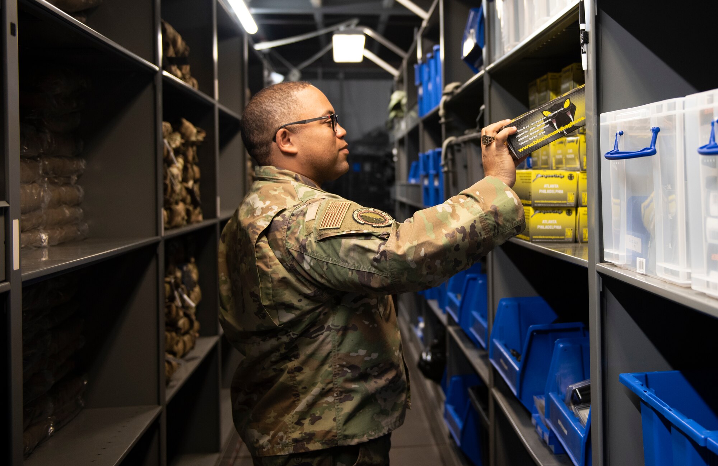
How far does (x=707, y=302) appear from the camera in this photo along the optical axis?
2.59 ft

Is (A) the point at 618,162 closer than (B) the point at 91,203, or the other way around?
(A) the point at 618,162

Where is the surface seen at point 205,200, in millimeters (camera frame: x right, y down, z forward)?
(-874, -186, 3006)

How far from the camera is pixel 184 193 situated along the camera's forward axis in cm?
265

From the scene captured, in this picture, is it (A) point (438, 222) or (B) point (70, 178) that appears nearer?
(A) point (438, 222)

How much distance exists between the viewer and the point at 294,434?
1446 mm

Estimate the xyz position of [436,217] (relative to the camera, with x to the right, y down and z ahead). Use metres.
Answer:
(0.17, -0.03, 1.19)

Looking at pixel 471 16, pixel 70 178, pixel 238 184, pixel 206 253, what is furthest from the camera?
pixel 238 184

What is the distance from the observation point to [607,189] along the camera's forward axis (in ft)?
3.63

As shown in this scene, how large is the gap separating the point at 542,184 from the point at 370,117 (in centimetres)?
590

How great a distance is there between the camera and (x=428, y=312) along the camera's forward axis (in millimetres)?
4270

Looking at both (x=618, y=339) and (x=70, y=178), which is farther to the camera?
(x=70, y=178)

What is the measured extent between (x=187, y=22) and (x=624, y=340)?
2.71m

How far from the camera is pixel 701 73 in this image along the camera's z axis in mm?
1144

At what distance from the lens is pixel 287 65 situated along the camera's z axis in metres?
7.07

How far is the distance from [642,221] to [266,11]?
468cm

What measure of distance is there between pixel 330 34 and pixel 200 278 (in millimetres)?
4391

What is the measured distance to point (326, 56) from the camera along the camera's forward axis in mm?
7137

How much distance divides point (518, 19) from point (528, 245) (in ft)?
2.50

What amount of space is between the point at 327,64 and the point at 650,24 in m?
6.50

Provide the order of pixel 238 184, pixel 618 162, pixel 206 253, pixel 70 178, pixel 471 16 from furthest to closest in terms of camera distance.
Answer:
pixel 238 184, pixel 206 253, pixel 471 16, pixel 70 178, pixel 618 162

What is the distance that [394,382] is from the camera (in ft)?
5.05

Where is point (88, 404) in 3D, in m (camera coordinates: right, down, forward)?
(-0.99, 0.63, 1.92)
